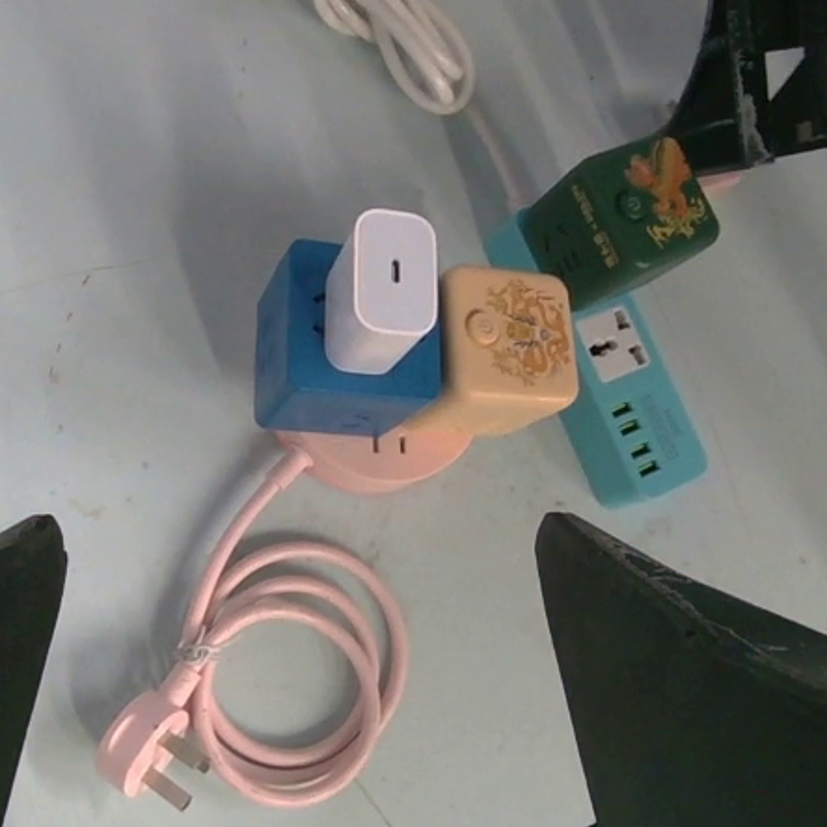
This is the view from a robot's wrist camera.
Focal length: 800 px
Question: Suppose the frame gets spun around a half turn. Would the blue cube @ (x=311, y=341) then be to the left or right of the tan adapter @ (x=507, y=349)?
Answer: Right

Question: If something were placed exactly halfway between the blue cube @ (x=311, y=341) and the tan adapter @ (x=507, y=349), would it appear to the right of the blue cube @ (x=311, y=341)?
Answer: Yes

